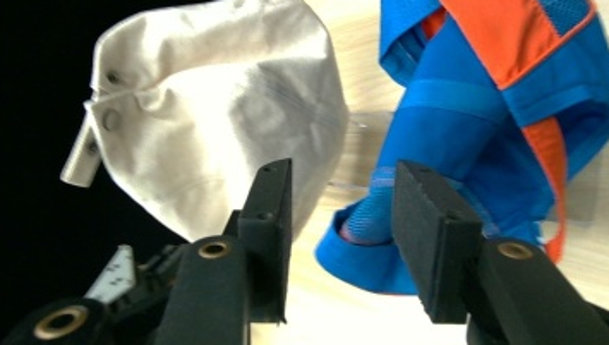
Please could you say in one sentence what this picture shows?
A dark two-fingered gripper is held over a light surface with a cream fabric item on the left and a blue and orange fabric item on the right.
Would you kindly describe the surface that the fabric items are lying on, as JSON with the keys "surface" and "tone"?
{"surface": "flat, wood-like surface", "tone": "light"}
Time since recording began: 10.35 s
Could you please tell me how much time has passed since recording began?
10.35 seconds
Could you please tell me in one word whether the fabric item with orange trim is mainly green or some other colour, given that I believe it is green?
Blue
how far the point seen at column 222, row 107 from the point seen at column 496, row 90
Answer in a sentence.
The distance from the point seen at column 222, row 107 to the point seen at column 496, row 90 is 15.1 cm.
